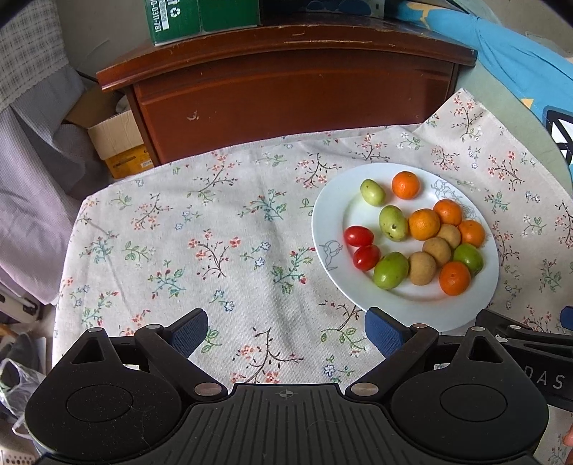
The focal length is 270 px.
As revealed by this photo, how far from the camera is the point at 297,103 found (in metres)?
0.30

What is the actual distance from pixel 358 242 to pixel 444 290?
90mm

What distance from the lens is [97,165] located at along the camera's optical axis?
0.40 m

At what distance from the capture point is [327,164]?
1.013 ft

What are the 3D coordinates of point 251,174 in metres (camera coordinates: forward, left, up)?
(0.311, 0.043, 0.088)

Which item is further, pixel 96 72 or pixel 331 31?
pixel 96 72

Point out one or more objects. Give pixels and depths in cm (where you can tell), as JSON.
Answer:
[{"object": "floral cloth", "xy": [201, 250], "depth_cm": 25.7}, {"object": "green box", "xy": [172, 18]}]

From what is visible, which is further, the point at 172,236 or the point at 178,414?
the point at 172,236

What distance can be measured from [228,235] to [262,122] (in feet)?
0.52

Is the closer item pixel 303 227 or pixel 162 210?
pixel 303 227

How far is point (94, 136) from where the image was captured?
0.36 metres

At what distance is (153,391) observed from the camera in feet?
0.18

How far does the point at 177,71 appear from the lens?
0.23 meters

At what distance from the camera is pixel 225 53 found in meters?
0.22

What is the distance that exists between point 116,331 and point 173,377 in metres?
0.20

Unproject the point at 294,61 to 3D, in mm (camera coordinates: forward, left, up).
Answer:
(250, -8, 211)

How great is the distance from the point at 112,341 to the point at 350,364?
0.546 feet

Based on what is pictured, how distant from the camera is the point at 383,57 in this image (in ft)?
0.84
